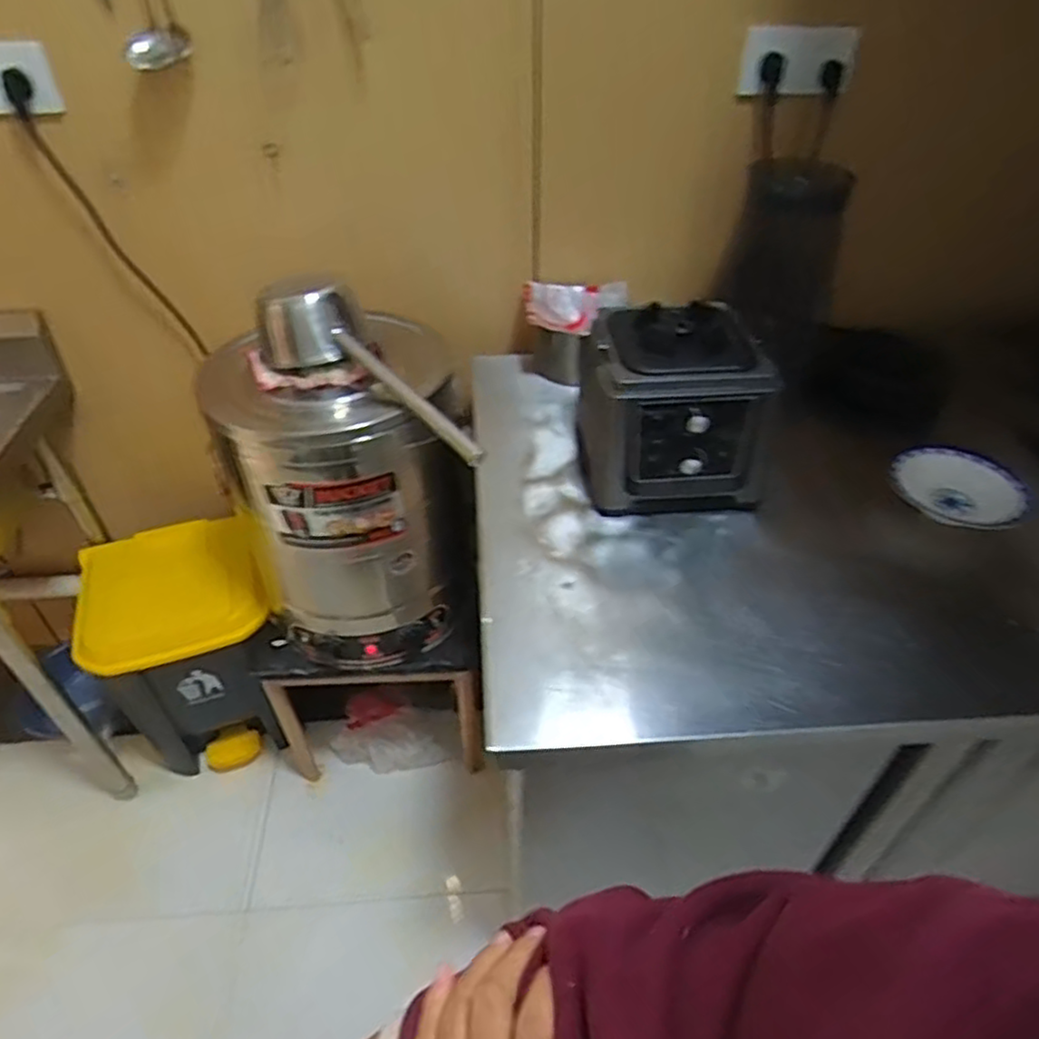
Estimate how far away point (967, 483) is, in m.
0.953
